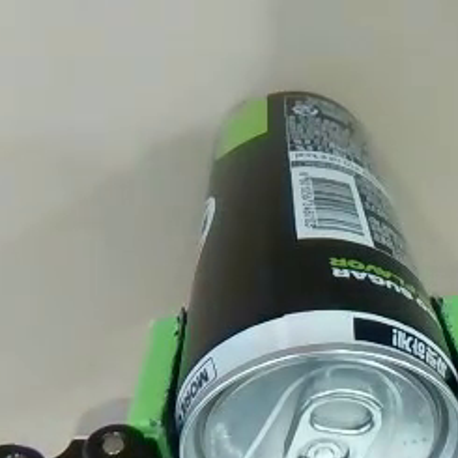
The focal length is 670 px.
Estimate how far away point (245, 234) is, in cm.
15.0
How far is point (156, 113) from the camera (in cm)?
23.9
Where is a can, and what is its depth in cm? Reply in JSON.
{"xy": [318, 414], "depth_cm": 11.5}
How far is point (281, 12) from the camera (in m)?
0.228
